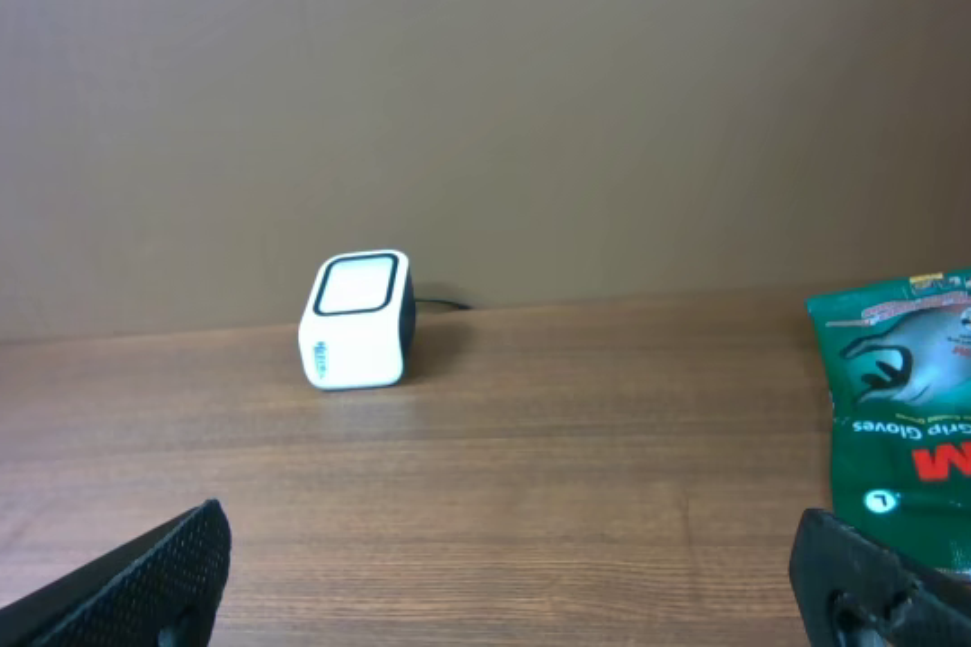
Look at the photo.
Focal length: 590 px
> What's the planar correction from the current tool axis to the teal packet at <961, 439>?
right: 0.267 meters / down: 0.135 meters
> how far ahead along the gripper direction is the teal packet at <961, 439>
about 0.214 meters
